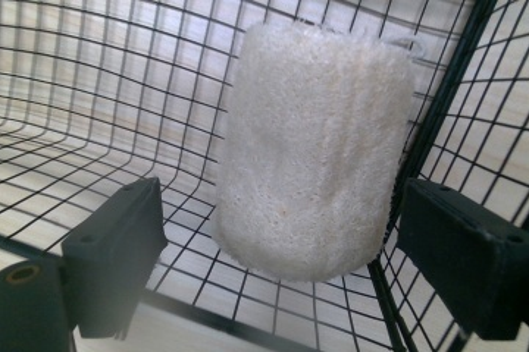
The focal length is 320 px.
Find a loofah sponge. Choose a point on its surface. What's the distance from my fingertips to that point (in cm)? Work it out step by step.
Where the fingertips would meet: at (277, 200), depth ≈ 11.2 cm
Loofah sponge: at (321, 101), depth ≈ 9.0 cm
Forward = object depth − fingertip depth = 9.0 − 11.2 = -2.2 cm
Right of the fingertips ≈ 1.1 cm
Down from the fingertips ≈ -3.0 cm
Total distance = √(forward² + right² + down²) = √((-2.2)² + 1.1² + (-3.0)²) = 3.9 cm
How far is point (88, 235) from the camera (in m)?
0.067
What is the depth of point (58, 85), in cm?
17.1
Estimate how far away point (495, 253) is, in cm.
6.1
